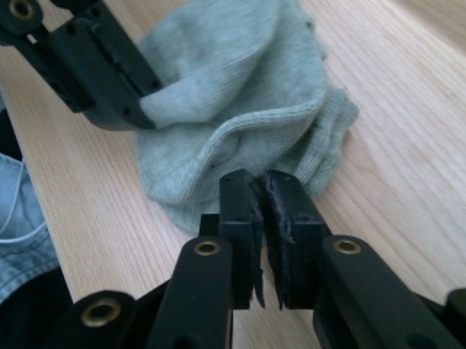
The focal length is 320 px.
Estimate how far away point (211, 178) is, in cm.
9.5
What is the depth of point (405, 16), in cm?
12.4
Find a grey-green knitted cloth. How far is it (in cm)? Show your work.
Location: (265, 79)
Edges: (137, 135), (324, 74)
Size in the image = sqrt((324 - 137)**2 + (135 - 74)**2) = 197 px
Physical size ~ 6.9 cm
Depth = focal length * physical size / size in the image = 320 * 6.9 / 197 = 11.2 cm
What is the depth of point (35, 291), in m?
0.19
